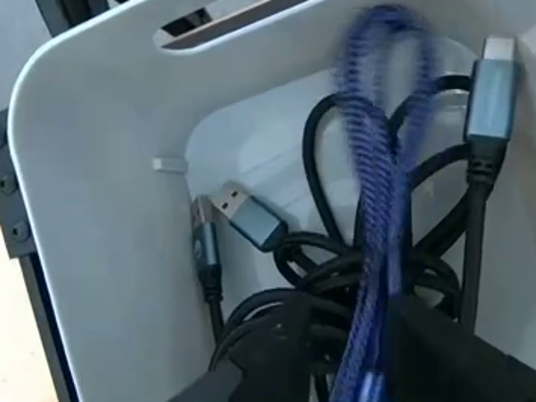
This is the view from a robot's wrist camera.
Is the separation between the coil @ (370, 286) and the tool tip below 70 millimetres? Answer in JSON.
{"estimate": true}
